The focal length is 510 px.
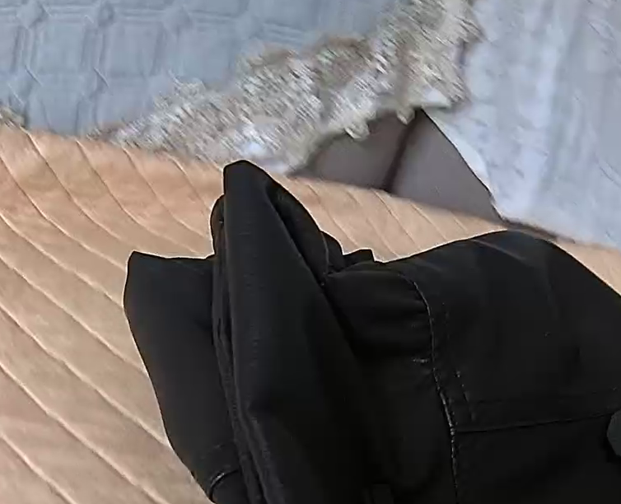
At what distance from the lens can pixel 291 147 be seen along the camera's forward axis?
0.455 m

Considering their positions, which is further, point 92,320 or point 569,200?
point 569,200

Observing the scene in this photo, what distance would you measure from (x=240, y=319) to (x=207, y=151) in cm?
35.0

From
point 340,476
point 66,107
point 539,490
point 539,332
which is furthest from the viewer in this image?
point 66,107

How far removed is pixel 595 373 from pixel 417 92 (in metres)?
0.405

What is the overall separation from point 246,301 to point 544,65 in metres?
0.566

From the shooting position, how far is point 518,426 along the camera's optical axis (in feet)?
0.434

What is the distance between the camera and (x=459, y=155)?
556mm

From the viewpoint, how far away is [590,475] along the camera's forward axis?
129mm

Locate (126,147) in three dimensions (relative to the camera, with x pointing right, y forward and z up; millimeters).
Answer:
(-151, 399, 93)

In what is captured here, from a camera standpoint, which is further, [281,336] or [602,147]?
[602,147]

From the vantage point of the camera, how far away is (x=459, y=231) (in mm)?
547

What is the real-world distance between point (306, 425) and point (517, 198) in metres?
0.540

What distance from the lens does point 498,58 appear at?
0.522 meters

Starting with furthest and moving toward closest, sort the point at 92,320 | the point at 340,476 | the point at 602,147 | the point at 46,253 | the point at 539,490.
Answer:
the point at 602,147, the point at 46,253, the point at 92,320, the point at 539,490, the point at 340,476

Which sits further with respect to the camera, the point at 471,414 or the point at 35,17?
the point at 35,17

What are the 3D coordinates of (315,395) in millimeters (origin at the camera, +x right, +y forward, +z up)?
(1, 101, -29)

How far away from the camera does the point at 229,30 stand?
0.402 meters

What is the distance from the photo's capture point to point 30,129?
1.241 ft

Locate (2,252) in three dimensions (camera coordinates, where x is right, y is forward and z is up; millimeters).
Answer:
(-224, 324, 11)

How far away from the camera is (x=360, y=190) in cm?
50.4

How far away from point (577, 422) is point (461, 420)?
46 mm

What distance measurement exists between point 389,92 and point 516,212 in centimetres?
21.5
